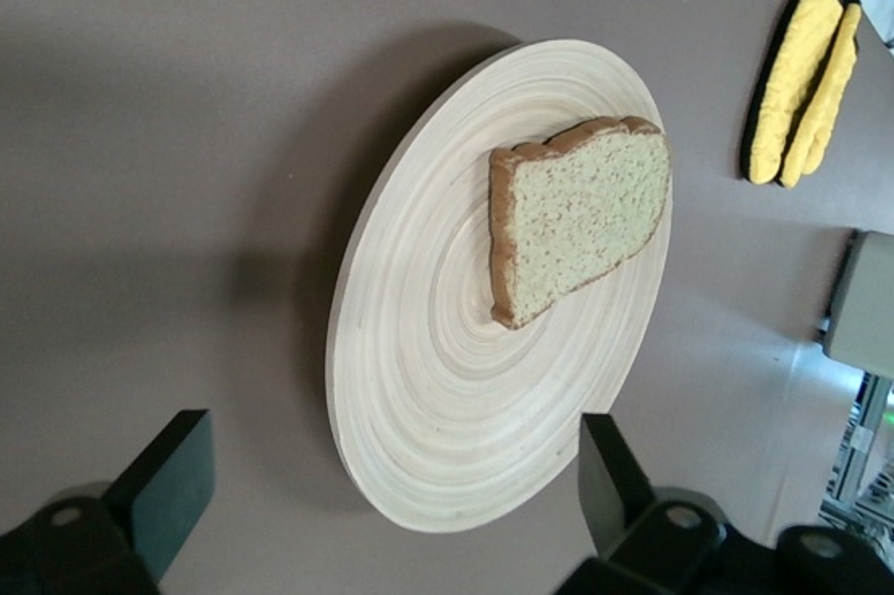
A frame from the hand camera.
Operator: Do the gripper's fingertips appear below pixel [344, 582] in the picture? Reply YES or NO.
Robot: NO.
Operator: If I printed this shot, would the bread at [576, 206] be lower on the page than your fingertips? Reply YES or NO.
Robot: NO.
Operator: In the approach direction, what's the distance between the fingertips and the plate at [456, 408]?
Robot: 22.0 cm.
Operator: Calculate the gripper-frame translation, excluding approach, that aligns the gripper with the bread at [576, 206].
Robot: 9.7 cm to the right, 4.7 cm up.
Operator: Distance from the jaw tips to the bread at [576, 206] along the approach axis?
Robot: 23.0 cm.
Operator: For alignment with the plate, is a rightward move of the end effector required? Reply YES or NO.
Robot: YES.
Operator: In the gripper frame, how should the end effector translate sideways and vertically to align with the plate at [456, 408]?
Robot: 2.3 cm to the right, 7.8 cm down.
